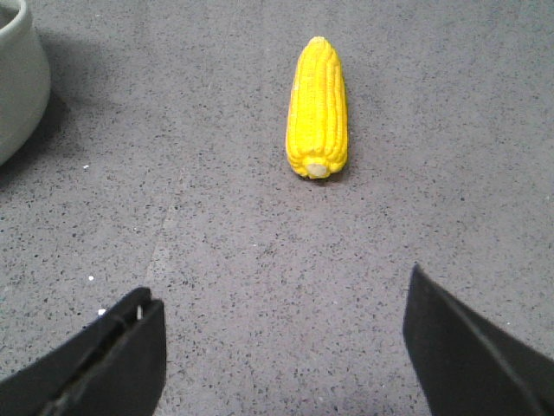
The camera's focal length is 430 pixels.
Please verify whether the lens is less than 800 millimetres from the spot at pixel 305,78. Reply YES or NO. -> YES
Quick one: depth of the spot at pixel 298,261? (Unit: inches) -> The camera is 12.4 inches from the spot at pixel 298,261.
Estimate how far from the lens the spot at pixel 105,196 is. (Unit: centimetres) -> Roughly 34.4 centimetres.
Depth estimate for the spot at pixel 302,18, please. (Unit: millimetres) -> Maybe 524 millimetres.
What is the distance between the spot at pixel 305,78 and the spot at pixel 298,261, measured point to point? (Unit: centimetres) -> Approximately 17.0 centimetres.
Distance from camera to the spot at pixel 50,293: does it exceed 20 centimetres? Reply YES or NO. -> YES
